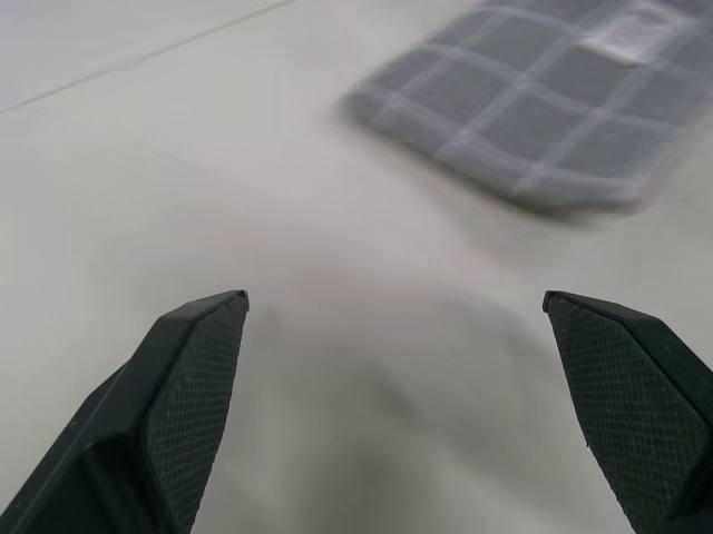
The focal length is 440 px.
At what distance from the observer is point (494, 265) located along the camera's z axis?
0.142 metres

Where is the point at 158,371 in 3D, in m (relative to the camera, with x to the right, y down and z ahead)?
(-0.029, 0.015, 0.064)

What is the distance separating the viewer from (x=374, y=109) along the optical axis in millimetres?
201

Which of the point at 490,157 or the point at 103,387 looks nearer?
the point at 103,387

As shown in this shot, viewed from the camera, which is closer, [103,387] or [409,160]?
[103,387]

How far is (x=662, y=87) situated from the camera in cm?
20.8

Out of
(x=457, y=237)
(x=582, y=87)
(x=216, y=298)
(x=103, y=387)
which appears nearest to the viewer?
(x=103, y=387)

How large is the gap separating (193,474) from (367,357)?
5.8cm

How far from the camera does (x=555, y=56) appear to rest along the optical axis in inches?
8.88

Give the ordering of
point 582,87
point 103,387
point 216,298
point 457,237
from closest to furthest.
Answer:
1. point 103,387
2. point 216,298
3. point 457,237
4. point 582,87

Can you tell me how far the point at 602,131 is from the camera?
189 millimetres

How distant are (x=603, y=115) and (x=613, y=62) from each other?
0.049m

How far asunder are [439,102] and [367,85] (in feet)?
0.121

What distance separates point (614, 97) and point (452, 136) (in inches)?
3.35

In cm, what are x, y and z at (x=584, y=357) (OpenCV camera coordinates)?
(4.5, 1.8, 8.6)

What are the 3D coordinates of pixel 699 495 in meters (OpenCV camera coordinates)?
(0.046, 0.031, 0.058)

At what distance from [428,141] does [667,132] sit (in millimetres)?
104

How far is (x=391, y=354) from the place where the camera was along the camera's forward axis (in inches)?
4.74

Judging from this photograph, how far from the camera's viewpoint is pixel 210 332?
0.080 meters

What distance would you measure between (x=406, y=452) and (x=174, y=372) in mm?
62

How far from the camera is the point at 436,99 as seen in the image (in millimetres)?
204

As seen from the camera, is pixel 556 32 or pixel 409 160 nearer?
pixel 409 160

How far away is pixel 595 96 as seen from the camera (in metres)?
0.205
